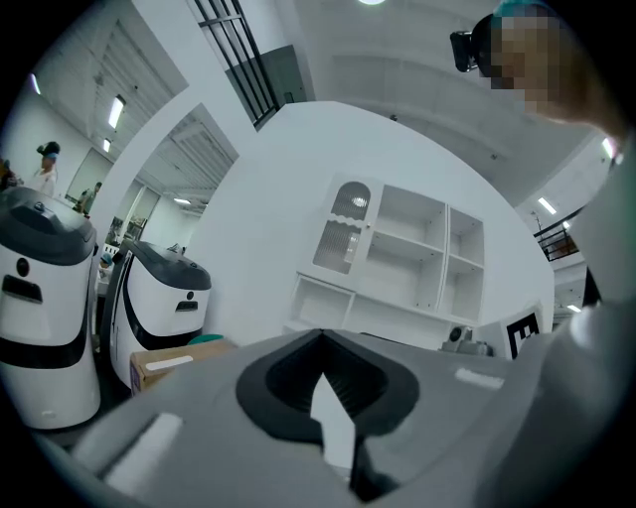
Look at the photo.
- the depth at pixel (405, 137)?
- About 1176 millimeters.
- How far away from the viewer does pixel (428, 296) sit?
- Roughly 650 millimeters.
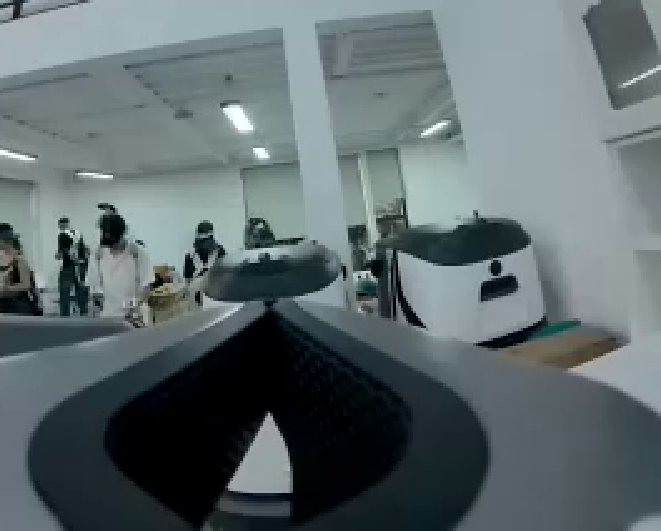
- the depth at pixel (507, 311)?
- About 1385 millimeters.
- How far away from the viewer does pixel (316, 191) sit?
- Roughly 2039 millimeters.
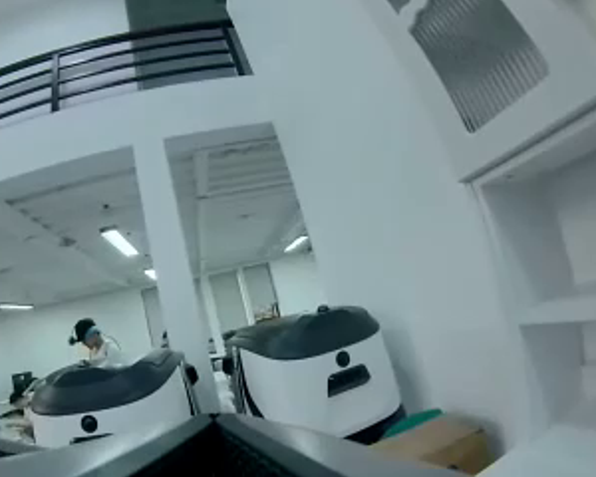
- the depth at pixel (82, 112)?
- About 1604 millimeters.
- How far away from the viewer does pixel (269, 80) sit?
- Roughly 1888 millimeters.
